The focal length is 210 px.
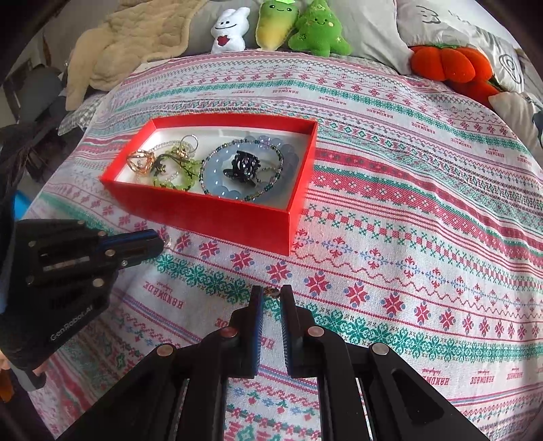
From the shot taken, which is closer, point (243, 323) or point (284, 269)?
point (243, 323)

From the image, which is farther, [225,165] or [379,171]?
[379,171]

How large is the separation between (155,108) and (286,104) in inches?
8.52

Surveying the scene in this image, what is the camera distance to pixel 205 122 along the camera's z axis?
16.9cm

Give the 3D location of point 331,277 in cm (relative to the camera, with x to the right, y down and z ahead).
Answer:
(4.1, 2.7, 13.9)

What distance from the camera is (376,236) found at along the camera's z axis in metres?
0.151

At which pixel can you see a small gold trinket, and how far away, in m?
(272, 291), 0.137 m

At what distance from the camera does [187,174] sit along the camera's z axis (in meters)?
0.152

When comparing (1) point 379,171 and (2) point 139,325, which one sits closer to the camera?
(2) point 139,325

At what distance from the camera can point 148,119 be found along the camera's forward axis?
9.67 inches

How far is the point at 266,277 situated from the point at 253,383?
74 millimetres

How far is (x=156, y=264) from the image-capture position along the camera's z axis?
0.508 ft

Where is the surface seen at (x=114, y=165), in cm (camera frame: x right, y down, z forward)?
(-15.2, -7.1, 15.0)

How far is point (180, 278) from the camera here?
0.486 ft

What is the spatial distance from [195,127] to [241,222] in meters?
0.123

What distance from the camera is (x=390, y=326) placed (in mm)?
116

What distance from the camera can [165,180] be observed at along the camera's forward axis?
0.149 metres

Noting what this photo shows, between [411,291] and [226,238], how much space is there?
146 mm
